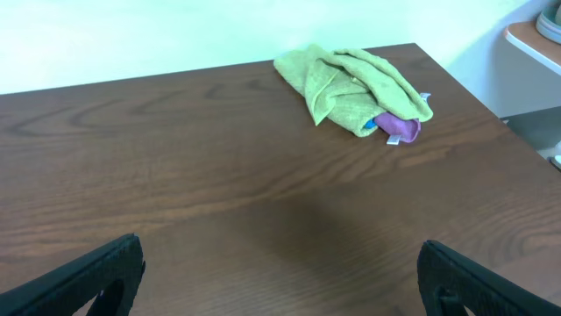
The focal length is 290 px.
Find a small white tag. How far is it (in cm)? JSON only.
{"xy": [394, 139], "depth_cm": 49.3}
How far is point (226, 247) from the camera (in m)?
0.373
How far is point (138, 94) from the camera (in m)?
0.551
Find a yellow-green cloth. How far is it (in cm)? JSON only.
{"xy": [351, 86], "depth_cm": 49.8}
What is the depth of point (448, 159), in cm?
49.0
